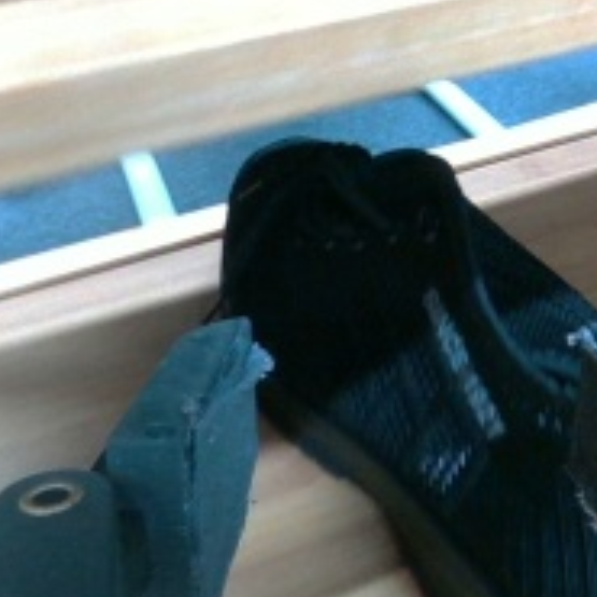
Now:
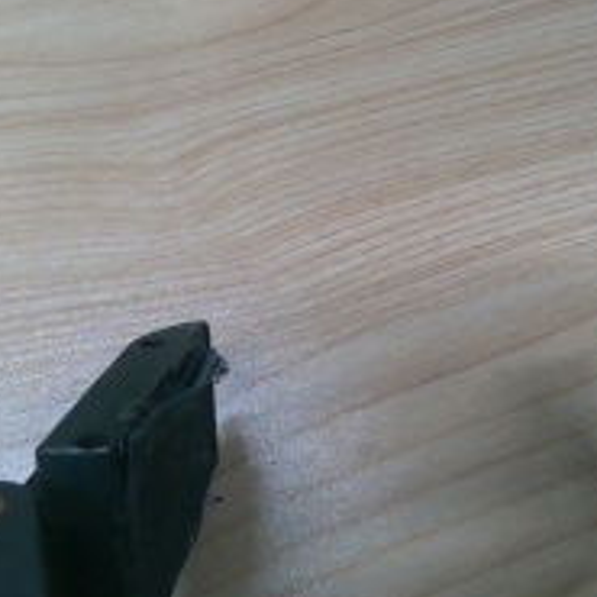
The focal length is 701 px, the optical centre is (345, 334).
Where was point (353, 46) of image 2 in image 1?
out of view
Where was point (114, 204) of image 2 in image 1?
out of view
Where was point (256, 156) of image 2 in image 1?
out of view
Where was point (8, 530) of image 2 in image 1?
on the gripper
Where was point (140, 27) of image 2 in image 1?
out of view
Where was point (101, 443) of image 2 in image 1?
on the gripper
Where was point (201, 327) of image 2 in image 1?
on the gripper
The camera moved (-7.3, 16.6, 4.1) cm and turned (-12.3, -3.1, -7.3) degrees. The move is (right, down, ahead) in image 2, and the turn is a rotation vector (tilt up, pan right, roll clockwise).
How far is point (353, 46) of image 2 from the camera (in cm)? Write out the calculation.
In image 1: out of view, so can't triangulate
Depth: about 15.6 cm
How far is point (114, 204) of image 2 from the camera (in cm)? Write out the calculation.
In image 1: out of view, so can't triangulate
Depth: about 13.3 cm
